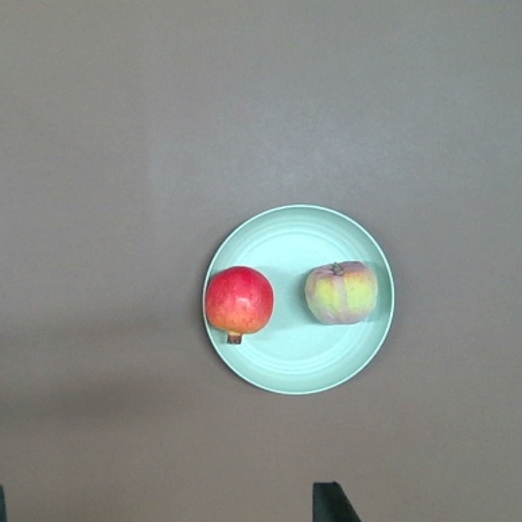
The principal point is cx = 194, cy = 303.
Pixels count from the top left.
Q1. How is the round red pomegranate positioned relative to the camera? Give its x, y, z in centimetres, where the axes are x right, y down, z forward.
A1. [4.9, -0.9, 56.2]

